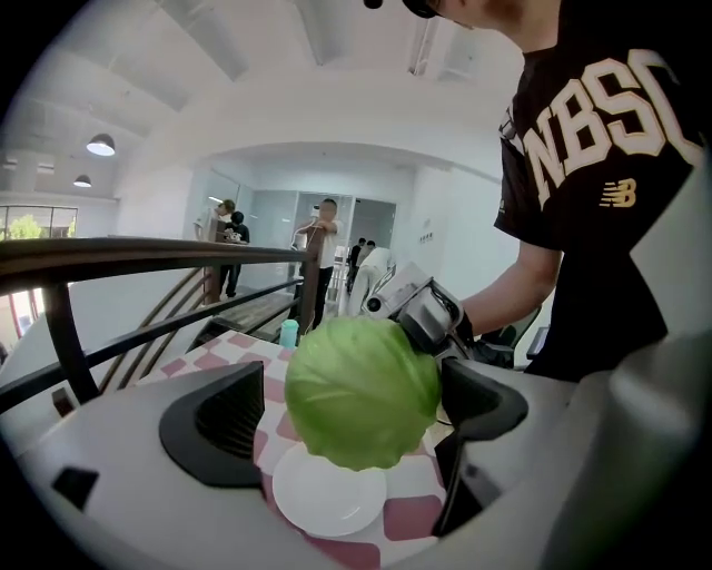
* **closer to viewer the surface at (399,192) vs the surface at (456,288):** surface at (456,288)
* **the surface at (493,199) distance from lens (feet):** 4.3
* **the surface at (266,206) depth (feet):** 11.4
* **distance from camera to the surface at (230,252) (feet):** 1.7
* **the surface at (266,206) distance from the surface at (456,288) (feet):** 13.5
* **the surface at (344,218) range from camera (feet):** 11.5
